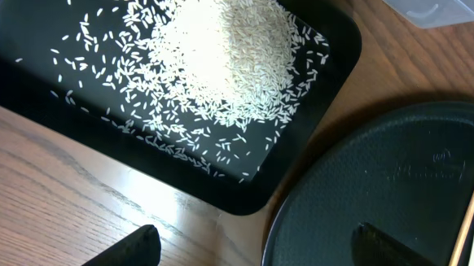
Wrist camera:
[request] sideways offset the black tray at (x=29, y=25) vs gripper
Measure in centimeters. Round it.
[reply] 18 centimeters to the left.
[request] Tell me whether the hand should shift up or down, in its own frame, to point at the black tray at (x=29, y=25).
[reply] Up.
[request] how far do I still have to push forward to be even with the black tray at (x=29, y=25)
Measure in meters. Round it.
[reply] 0.16 meters.
